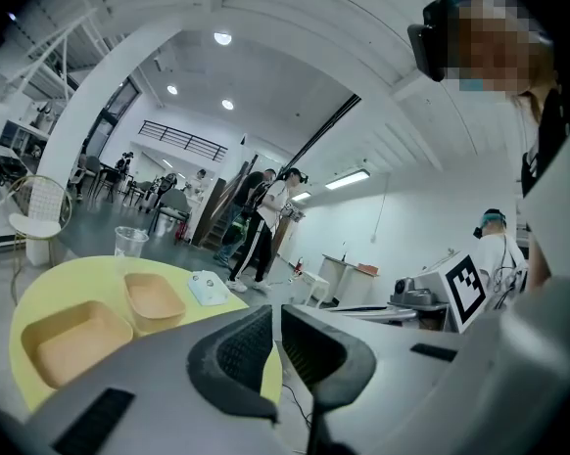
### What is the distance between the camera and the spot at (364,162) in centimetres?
I'd say 248 centimeters.

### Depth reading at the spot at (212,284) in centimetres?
Depth: 38 centimeters.

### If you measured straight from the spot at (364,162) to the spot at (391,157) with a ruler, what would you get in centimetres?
Roughly 52 centimeters in a straight line.

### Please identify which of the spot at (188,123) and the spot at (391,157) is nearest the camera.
Pretty sure it's the spot at (391,157).

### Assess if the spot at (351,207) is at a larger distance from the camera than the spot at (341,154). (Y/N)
Y

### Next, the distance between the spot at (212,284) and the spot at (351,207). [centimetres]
Just about 325 centimeters.

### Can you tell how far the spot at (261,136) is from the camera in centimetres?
Looks like 659 centimeters.

